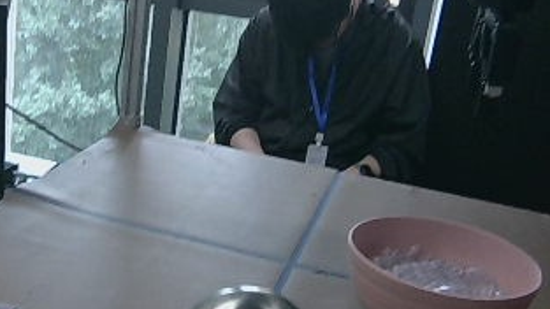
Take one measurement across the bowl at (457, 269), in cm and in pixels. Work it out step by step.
Actual size: about 18.3 cm
Edge pixels: (355, 286), (540, 286)
Size in the image = 540 - 355 = 185 px
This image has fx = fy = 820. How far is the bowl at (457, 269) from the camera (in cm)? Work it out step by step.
Depth = focal length * actual size / size in the image = 820 * 18.3 / 185 = 81.1 cm
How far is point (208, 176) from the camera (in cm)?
129.4
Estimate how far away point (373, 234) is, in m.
0.933
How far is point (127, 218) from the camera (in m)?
1.101
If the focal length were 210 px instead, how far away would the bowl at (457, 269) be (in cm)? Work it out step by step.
Depth = focal length * actual size / size in the image = 210 * 18.3 / 185 = 20.8 cm
